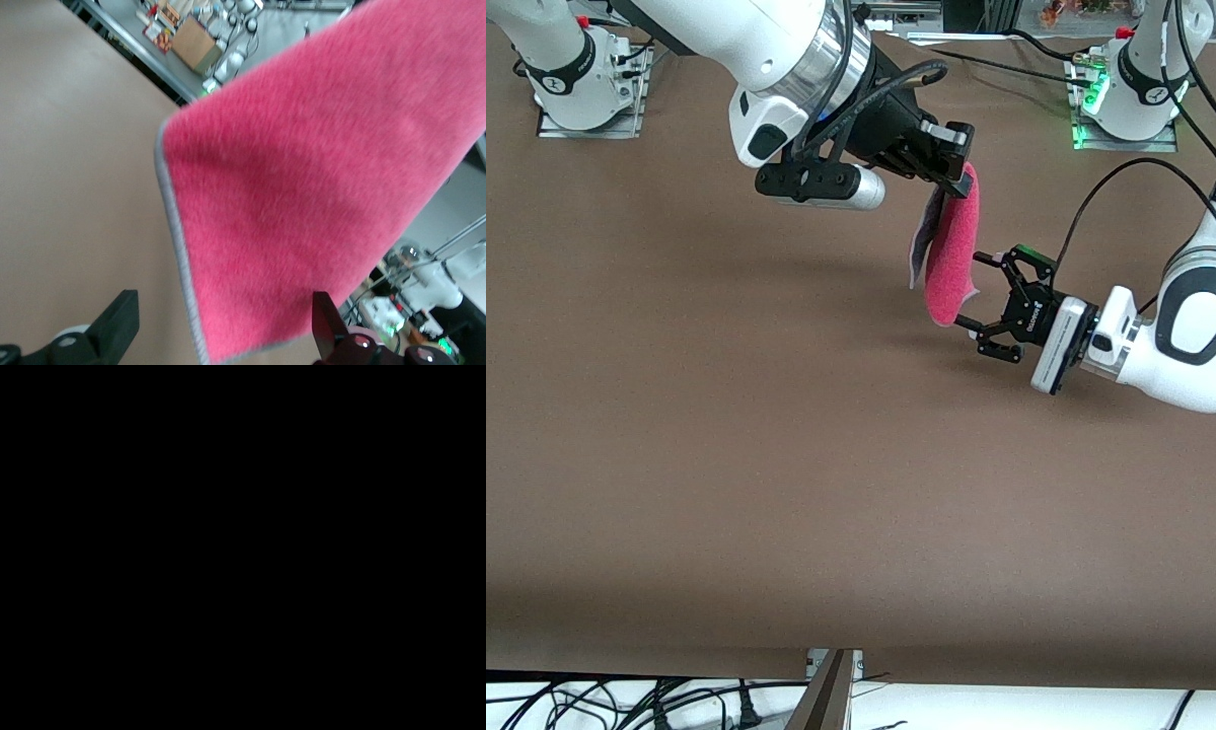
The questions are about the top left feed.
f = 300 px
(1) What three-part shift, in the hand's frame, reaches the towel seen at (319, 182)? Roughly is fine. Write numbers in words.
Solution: right: forty-four millimetres; up: sixty-six millimetres; back: twenty-six millimetres
